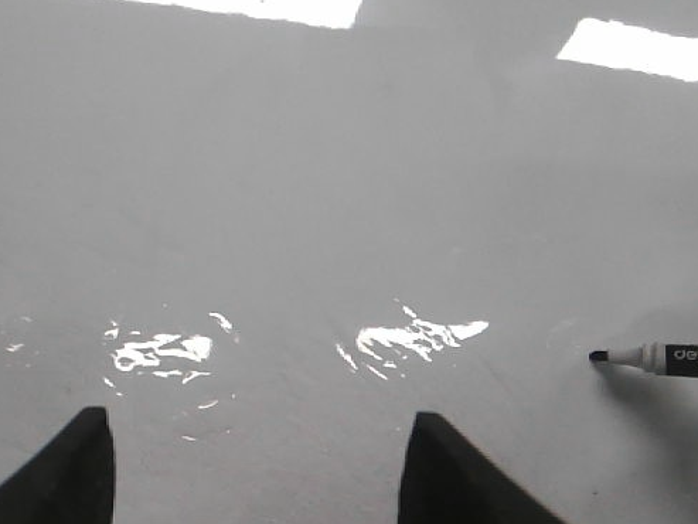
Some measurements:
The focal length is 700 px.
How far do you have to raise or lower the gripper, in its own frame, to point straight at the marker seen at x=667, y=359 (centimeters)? 7.7 centimeters down
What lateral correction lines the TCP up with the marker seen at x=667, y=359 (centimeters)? 18.0 centimeters to the right
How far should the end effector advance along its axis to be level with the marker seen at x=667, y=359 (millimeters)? 175 millimeters
